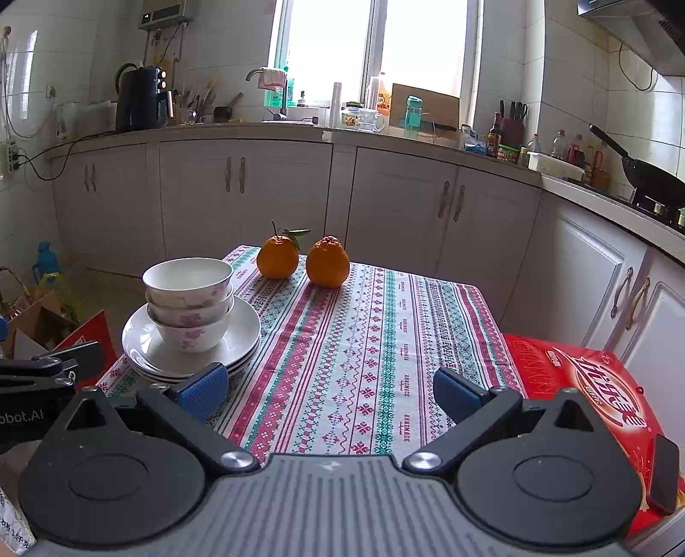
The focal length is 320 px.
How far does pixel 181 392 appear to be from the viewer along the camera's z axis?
0.096 metres

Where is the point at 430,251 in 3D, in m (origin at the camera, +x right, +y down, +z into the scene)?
(0.387, -0.170, 1.210)

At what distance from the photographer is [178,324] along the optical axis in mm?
316

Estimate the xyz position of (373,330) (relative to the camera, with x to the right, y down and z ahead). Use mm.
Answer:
(64, 56, 491)

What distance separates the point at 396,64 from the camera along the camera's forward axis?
1.334 meters

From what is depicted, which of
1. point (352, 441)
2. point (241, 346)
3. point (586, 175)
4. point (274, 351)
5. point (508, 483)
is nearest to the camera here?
point (508, 483)

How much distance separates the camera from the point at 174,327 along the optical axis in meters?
0.317

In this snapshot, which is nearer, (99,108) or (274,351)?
(274,351)

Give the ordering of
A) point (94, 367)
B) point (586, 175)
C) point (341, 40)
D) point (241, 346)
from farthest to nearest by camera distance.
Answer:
point (341, 40), point (586, 175), point (241, 346), point (94, 367)

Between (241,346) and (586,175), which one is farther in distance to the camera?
(586,175)

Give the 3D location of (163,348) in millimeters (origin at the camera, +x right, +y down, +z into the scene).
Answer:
(-207, 67, 348)

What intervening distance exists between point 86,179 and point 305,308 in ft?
4.907

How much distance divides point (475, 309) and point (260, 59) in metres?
1.573

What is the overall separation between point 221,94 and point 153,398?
5.857 feet

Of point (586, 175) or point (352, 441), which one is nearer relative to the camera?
point (352, 441)

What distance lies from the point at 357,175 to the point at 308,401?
3.089 feet

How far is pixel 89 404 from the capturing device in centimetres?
6.6

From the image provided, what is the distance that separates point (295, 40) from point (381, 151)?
98.2cm

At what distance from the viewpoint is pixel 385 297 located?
0.587m

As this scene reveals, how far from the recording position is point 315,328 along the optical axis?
0.476m

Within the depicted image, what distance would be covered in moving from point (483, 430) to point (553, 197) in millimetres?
1228

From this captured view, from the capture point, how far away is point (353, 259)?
4.155 feet

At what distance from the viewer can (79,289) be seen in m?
1.377
